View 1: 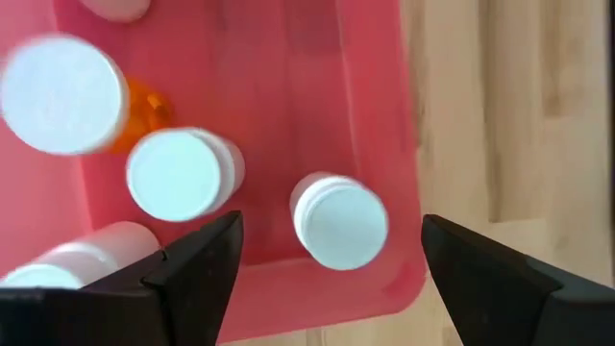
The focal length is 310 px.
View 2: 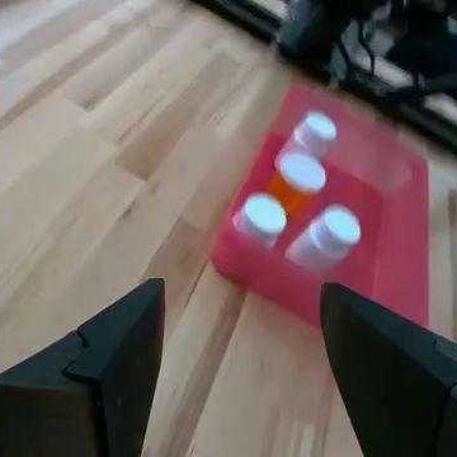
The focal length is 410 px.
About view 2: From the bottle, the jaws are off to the left as seen in the photo.
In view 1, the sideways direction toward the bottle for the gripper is left.
